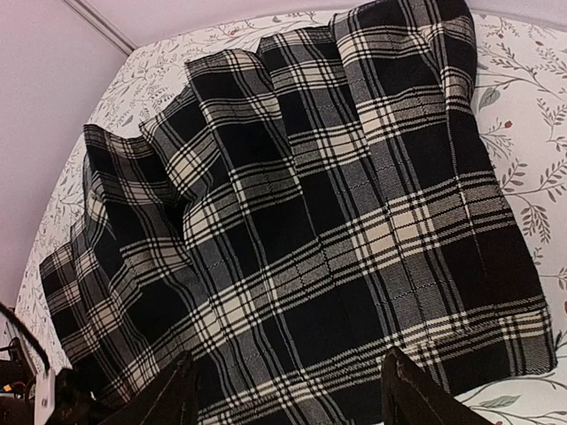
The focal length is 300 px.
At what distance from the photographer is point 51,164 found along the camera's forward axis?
0.556m

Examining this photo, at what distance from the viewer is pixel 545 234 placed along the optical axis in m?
0.159

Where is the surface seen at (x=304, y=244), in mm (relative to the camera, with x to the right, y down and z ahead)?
(13, 24, 209)

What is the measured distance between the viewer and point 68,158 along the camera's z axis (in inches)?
21.74

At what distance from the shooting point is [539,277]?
15.2 centimetres

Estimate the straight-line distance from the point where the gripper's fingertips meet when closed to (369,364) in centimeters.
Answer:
9.9

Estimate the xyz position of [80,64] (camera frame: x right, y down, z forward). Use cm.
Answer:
(-49.1, -35.1, 54.9)

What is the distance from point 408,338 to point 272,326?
0.092 meters

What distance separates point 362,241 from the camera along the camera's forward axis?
192mm

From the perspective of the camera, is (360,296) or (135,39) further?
(135,39)

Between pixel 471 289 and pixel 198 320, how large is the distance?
20.1 centimetres

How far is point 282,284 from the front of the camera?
20.6 cm

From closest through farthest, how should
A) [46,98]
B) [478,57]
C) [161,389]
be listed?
[161,389]
[478,57]
[46,98]

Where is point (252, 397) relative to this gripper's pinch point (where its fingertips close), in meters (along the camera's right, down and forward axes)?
(-0.025, 0.083, 0.096)

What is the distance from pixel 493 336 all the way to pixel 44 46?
86.5 cm

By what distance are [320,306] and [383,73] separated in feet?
0.595

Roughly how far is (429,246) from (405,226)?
20mm

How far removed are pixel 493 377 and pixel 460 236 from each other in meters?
0.095

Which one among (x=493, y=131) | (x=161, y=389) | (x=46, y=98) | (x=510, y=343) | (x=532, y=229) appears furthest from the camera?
(x=46, y=98)

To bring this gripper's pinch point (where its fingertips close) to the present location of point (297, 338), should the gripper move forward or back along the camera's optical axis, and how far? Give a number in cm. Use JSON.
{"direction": "forward", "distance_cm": 9.6}

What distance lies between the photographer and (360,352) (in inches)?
6.75

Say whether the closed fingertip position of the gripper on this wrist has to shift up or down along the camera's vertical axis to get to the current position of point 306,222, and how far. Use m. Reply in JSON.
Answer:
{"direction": "up", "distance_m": 0.044}

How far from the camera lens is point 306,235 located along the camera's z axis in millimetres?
211

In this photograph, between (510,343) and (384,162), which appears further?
(384,162)

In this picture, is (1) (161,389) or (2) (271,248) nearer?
(1) (161,389)

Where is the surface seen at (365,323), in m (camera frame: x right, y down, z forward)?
(0.050, 0.071, 0.176)

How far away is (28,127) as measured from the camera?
48.8cm
